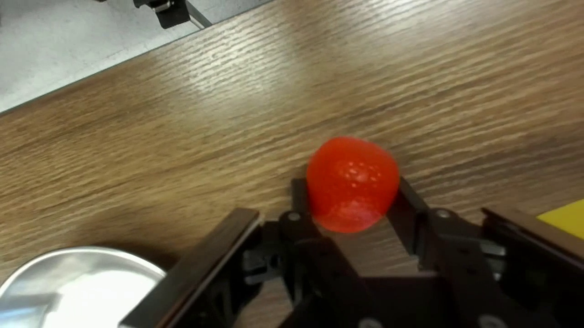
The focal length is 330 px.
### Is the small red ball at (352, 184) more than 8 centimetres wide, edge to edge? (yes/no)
no

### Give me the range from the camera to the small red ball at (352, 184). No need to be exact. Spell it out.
fourteen centimetres

